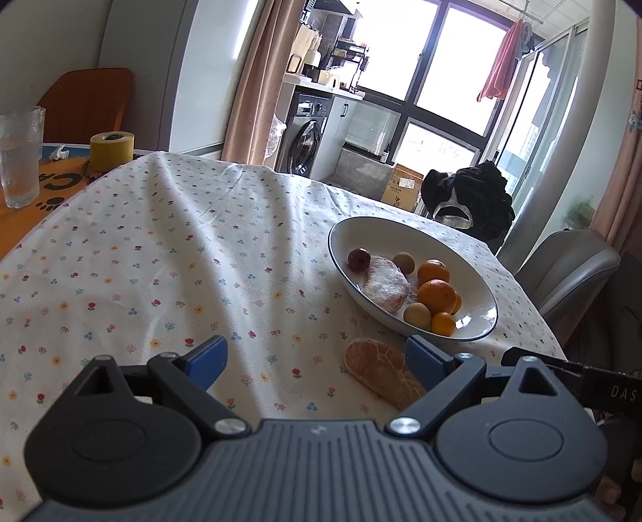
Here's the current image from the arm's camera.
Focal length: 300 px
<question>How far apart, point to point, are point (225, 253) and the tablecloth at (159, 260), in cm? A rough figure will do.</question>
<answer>About 7 centimetres, straight-line.</answer>
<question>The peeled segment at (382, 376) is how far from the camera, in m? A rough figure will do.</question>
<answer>About 0.21 metres from the camera.</answer>
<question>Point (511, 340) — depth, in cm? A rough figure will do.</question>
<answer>Its depth is about 32 centimetres.</answer>
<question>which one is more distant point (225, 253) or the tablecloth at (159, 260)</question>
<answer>That's point (225, 253).</answer>
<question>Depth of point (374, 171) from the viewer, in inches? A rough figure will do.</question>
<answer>111 inches.</answer>
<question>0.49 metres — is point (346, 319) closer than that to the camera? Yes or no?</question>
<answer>Yes.</answer>
